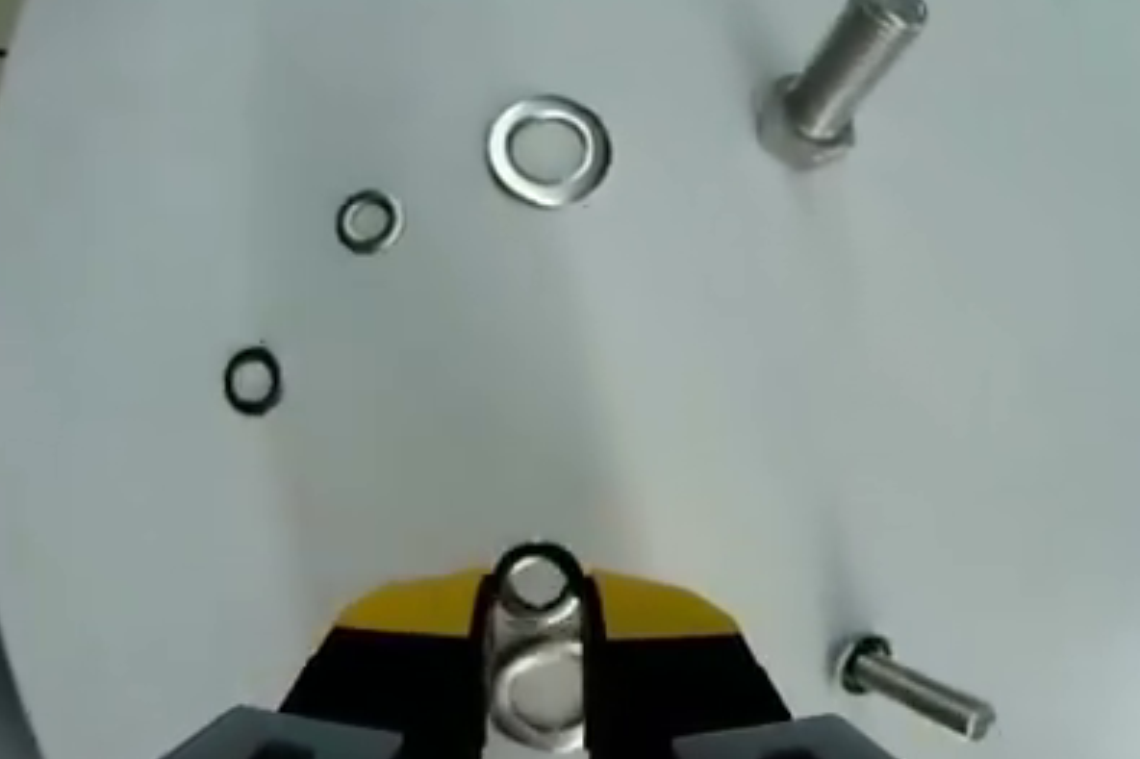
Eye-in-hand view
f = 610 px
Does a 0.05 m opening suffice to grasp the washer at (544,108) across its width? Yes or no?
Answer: Yes
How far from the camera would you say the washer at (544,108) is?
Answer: Approximately 6.9 in.
